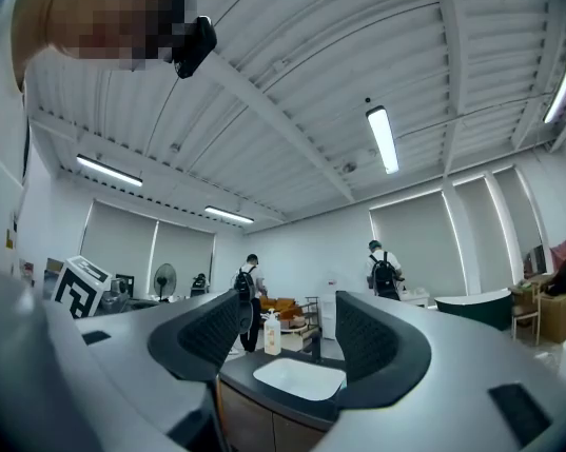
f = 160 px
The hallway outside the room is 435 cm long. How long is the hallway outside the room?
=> 435 cm
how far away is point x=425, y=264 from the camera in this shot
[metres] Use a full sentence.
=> The depth of point x=425, y=264 is 2.20 meters.
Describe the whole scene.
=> The view looks past two dark gripper jaws into a white room with a ribbed ceiling, long ceiling lights and closed window blinds. A bottle and a white tray or basin sit on a dark surface in front. Further back, people wearing dark backpacks stand near furniture, and a standing fan is on the left.
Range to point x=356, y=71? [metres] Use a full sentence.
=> Point x=356, y=71 lies at roughly 0.94 meters from the camera.
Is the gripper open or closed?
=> The gripper is open, with a gap between its two jaws.
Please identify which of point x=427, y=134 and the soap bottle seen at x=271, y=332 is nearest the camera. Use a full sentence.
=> When point x=427, y=134 and the soap bottle seen at x=271, y=332 are compared by distance to the camera, the closer is the soap bottle seen at x=271, y=332.
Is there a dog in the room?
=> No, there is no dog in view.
